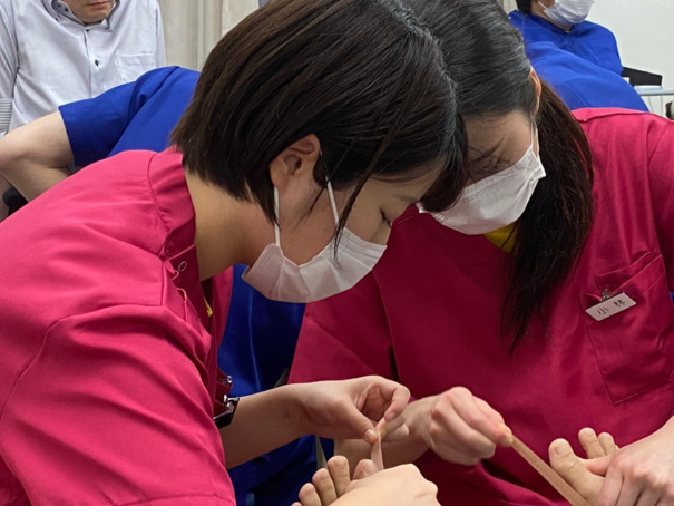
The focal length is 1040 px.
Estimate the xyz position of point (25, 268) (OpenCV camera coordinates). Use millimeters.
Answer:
(-261, 13, 872)

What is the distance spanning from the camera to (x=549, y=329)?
1.36m

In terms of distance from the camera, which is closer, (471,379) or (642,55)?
(471,379)

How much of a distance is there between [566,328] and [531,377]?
80 millimetres

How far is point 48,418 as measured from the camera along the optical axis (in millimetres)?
803

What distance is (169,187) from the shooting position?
3.30 ft

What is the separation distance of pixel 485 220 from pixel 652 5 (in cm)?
424

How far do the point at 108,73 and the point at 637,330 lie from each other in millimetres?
2265

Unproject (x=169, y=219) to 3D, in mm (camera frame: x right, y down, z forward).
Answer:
(-157, -32, 980)

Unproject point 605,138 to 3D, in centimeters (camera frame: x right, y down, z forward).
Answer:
(36, -15, 139)

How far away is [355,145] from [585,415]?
0.59m

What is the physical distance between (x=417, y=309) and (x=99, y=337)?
0.66 metres

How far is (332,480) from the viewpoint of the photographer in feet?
3.63

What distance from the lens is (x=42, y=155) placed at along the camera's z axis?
204 cm

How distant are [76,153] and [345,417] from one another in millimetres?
1021

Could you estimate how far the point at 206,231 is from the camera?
1028 millimetres

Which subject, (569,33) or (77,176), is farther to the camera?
(569,33)

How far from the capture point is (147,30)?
11.0ft

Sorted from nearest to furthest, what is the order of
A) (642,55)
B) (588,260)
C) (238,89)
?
(238,89) < (588,260) < (642,55)

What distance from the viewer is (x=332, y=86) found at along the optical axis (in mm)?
935

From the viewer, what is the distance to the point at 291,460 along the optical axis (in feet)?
5.65

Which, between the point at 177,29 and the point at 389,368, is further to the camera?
the point at 177,29

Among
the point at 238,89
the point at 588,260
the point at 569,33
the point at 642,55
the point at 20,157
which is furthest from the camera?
the point at 642,55
